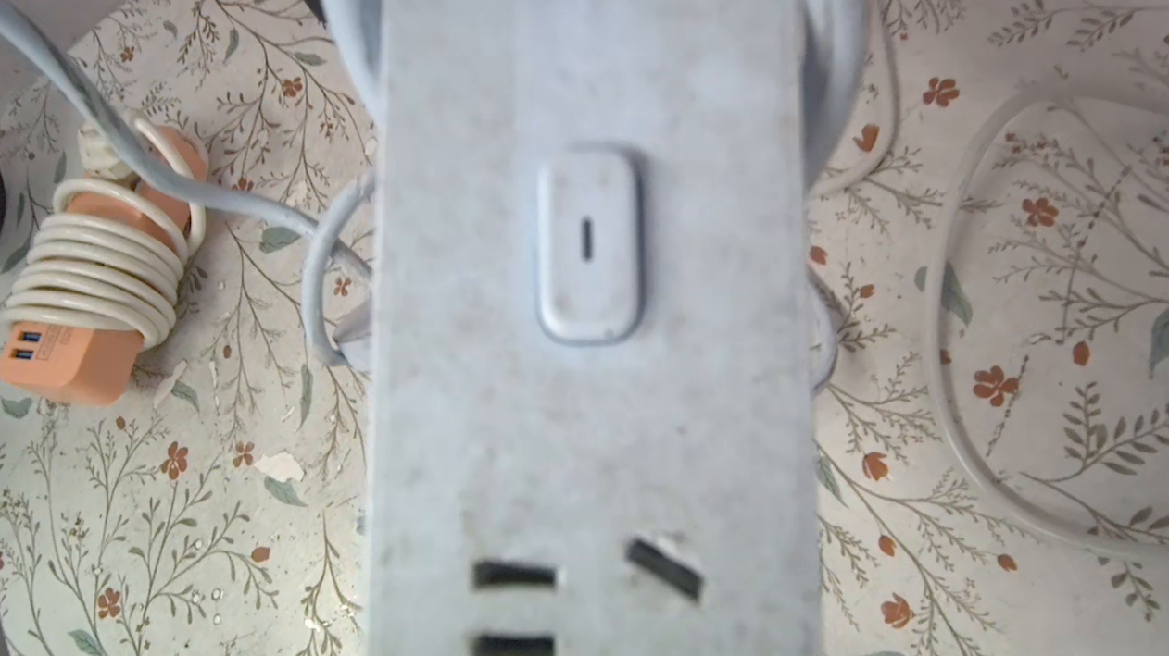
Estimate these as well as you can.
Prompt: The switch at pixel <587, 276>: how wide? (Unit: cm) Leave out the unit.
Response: 1.1

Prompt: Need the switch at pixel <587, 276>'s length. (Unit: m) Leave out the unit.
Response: 0.019

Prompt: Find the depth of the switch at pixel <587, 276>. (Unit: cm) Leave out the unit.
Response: 6.3

